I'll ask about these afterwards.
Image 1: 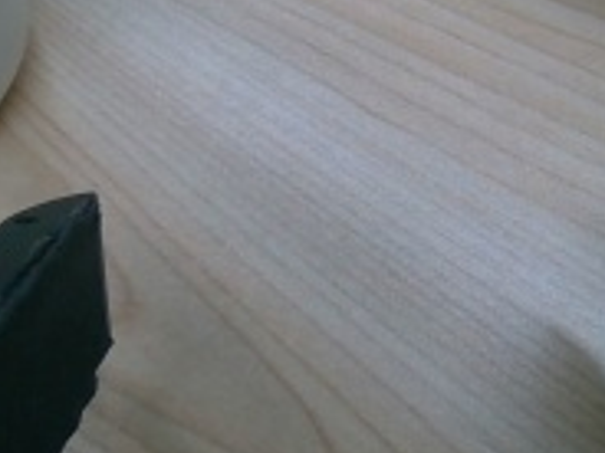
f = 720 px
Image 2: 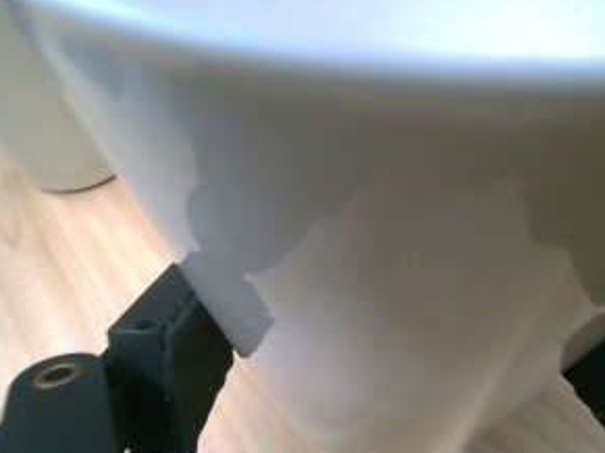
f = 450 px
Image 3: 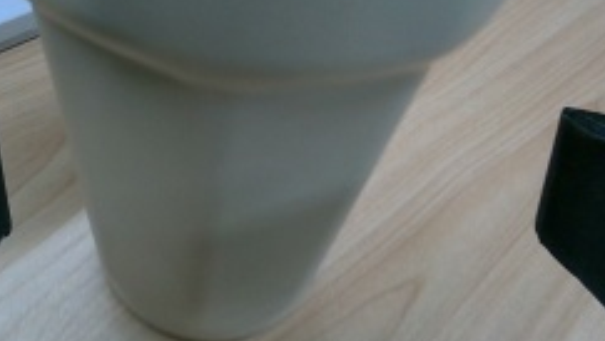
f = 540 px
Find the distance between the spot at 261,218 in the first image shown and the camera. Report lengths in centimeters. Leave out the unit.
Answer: 12.9
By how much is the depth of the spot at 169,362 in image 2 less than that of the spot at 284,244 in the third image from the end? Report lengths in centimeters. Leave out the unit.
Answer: 5.7
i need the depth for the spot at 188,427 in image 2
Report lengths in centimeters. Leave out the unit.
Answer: 7.4
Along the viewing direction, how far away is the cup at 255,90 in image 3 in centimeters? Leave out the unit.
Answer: 7.9
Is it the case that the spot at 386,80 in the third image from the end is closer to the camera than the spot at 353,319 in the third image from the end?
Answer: no
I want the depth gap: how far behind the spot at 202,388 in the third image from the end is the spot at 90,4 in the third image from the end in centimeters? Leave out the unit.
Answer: 3.6
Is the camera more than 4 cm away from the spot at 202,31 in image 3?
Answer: yes
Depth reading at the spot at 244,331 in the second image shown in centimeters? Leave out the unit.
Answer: 7.1
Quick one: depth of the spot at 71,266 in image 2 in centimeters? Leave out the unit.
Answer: 22.8
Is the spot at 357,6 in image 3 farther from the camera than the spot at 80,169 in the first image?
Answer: no
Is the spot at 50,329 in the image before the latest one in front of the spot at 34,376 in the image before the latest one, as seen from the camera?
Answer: no
